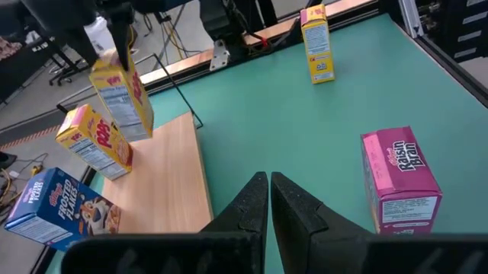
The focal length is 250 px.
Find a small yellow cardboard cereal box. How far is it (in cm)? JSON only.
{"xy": [117, 84], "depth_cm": 33.1}
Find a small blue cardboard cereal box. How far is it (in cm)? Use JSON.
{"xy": [62, 213], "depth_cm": 28.9}
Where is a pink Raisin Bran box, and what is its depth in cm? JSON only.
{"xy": [404, 192], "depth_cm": 18.3}
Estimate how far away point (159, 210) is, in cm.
36.2
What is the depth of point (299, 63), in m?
0.555
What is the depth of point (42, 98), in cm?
394.1
